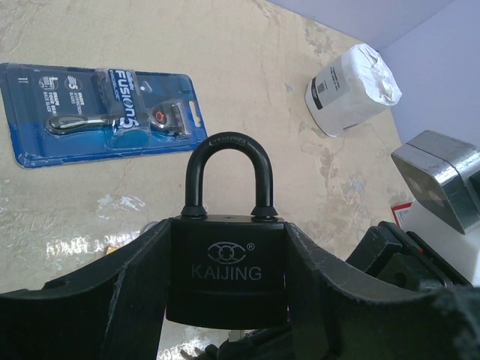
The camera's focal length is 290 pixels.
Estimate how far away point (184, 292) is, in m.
0.126
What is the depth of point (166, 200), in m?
0.321
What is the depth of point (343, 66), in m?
0.445
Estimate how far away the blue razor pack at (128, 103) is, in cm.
30.2
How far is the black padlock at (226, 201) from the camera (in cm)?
12.7
